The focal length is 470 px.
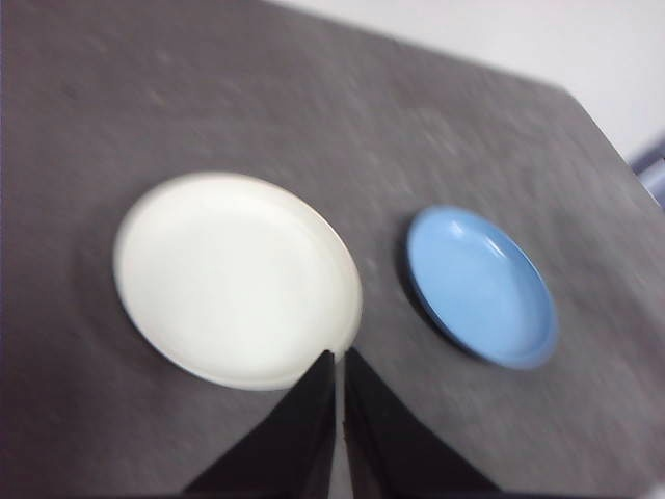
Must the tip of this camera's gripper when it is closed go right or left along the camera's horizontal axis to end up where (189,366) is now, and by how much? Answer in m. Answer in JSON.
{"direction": "left", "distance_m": 0.108}

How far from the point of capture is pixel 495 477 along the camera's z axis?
1.368ft

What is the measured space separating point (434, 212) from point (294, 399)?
0.49 meters

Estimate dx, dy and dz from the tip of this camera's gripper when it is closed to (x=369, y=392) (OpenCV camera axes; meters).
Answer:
(0.005, -0.001, -0.027)

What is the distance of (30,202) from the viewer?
360 millimetres

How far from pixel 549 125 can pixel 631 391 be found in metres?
0.56

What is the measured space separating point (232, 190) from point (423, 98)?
17.27 inches

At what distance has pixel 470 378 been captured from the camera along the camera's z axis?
468 mm

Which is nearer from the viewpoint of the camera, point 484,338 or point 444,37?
point 484,338

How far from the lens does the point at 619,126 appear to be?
1.21 m

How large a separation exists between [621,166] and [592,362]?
615 millimetres

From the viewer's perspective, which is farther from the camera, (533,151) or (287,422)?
(533,151)

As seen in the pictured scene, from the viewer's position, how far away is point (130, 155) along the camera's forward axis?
42.7 centimetres

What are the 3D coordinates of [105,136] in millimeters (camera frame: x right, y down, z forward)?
(-210, -102, 425)

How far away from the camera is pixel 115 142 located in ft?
1.40

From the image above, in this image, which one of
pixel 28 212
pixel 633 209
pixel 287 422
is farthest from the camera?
pixel 633 209

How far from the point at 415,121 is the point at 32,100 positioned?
1.588ft

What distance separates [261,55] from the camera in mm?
609

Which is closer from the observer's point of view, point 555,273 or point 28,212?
point 28,212

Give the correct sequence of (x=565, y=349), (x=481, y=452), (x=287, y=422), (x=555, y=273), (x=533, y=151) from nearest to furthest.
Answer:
(x=287, y=422)
(x=481, y=452)
(x=565, y=349)
(x=555, y=273)
(x=533, y=151)

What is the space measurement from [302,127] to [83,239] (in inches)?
11.43

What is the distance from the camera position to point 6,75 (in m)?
0.41

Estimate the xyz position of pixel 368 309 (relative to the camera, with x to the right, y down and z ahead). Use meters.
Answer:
(0.027, 0.057, 0.456)

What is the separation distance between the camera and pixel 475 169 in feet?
2.33

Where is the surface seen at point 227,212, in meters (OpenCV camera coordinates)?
(-0.106, -0.035, 0.441)

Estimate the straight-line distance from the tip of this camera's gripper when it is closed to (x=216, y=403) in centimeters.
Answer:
25.0

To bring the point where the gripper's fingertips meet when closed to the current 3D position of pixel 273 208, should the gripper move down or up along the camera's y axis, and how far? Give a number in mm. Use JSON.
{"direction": "up", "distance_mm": 70}
